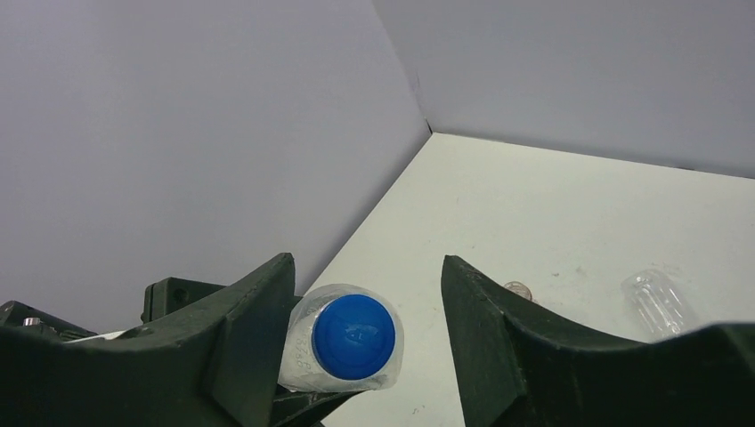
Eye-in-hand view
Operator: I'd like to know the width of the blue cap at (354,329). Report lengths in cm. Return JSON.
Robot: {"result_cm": 2.9}
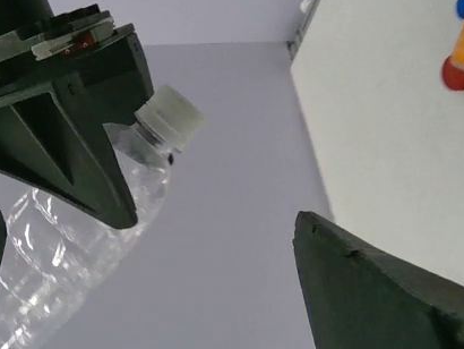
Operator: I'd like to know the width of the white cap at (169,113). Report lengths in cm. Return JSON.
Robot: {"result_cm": 2.9}
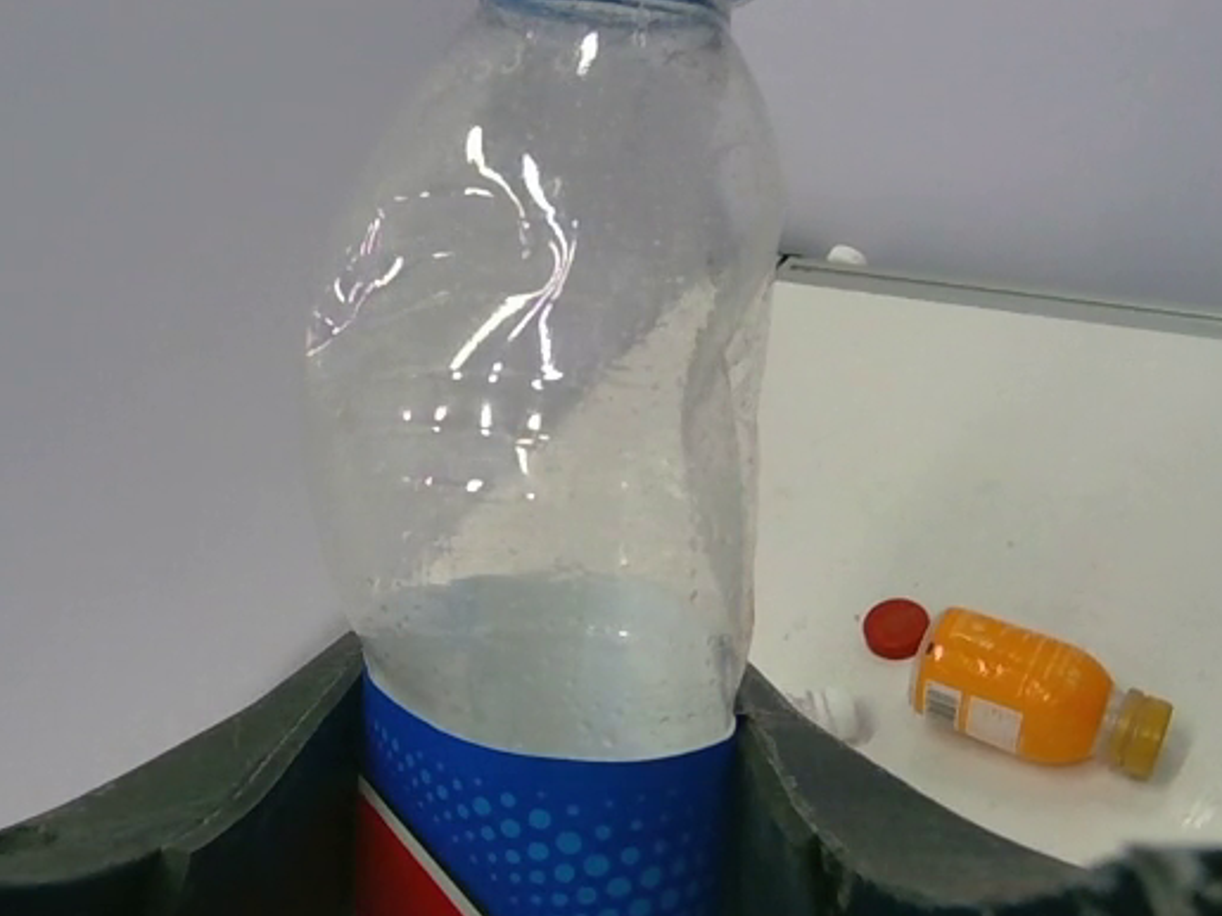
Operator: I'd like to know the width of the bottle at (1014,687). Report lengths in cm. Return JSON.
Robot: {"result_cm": 6.0}
